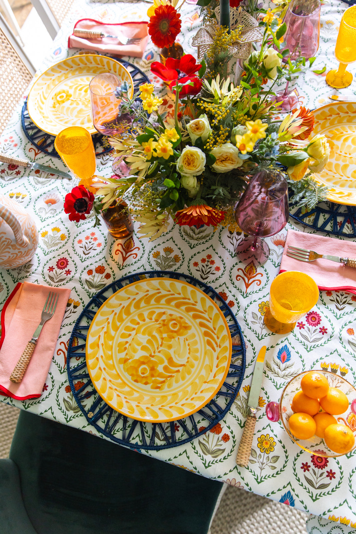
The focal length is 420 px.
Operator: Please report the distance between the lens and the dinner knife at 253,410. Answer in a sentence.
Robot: The depth of the dinner knife at 253,410 is 762 mm.
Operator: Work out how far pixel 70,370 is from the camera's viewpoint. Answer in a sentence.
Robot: Pixel 70,370 lies at roughly 820 mm from the camera.
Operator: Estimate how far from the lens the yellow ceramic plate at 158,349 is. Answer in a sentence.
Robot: The image puts the yellow ceramic plate at 158,349 at a depth of 828 mm.
